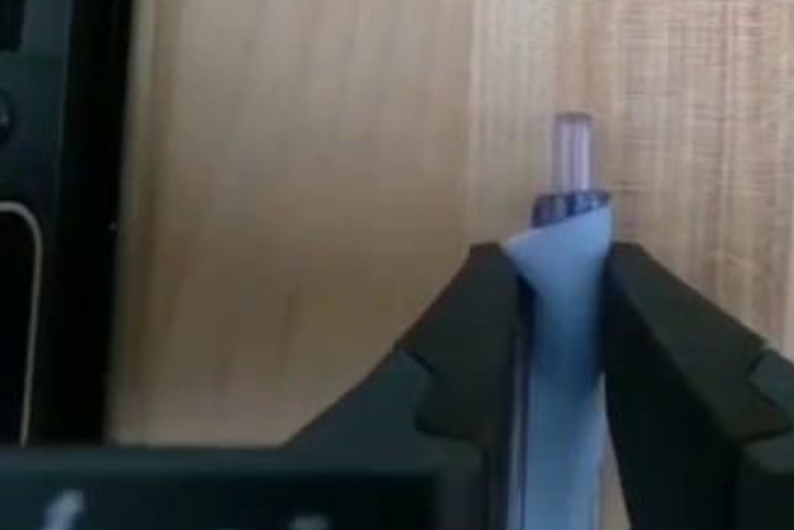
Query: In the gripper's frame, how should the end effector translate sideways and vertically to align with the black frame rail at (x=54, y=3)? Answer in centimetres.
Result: You'd move 6.8 cm left and 3.8 cm up.
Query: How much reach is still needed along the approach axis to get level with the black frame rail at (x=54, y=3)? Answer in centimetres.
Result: 0.5 cm along the approach axis.
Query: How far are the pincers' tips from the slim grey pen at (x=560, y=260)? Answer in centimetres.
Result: Close to 1.4 cm.
